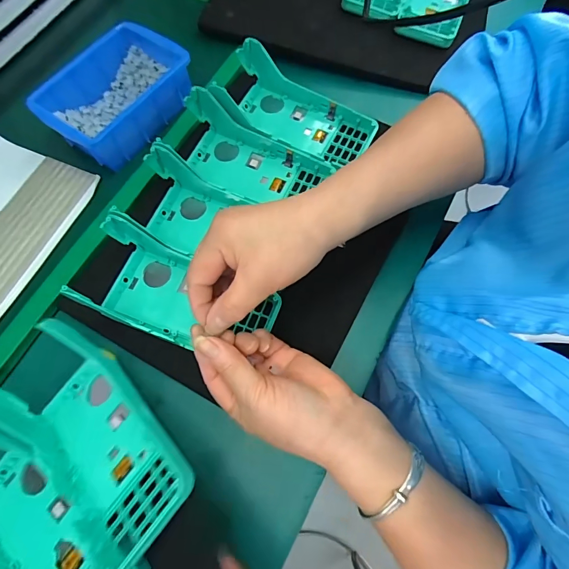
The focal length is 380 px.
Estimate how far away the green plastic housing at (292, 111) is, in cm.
40.0
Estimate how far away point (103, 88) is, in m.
0.380
